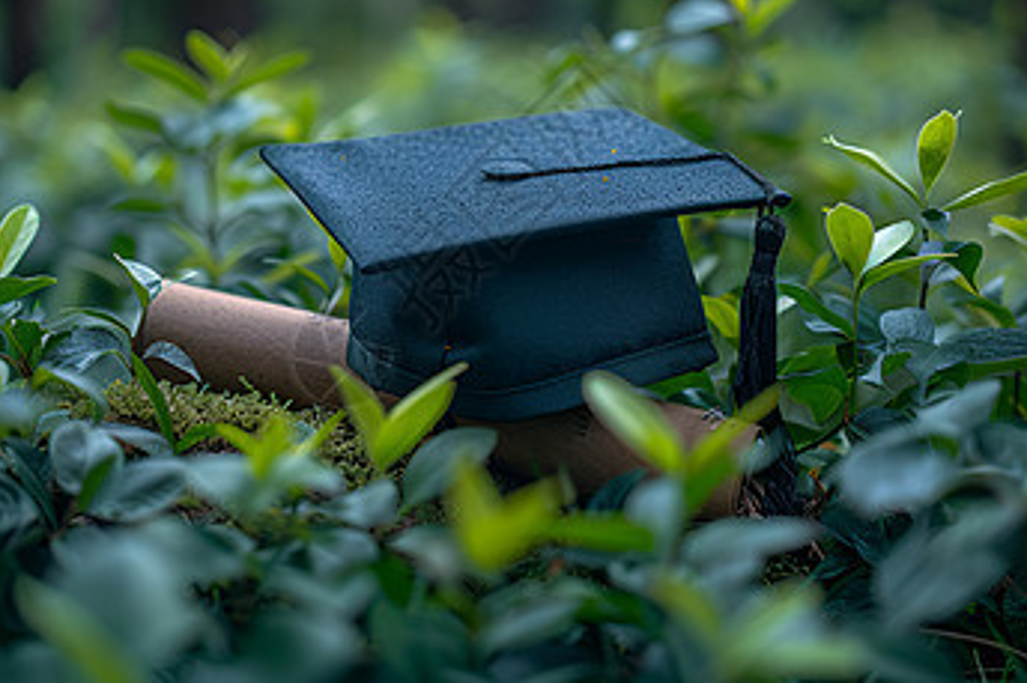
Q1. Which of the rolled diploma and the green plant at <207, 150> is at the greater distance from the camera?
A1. Farther: the green plant

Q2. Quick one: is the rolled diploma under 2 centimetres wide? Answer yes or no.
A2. No

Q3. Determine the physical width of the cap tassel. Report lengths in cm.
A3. About 1.8 centimetres across.

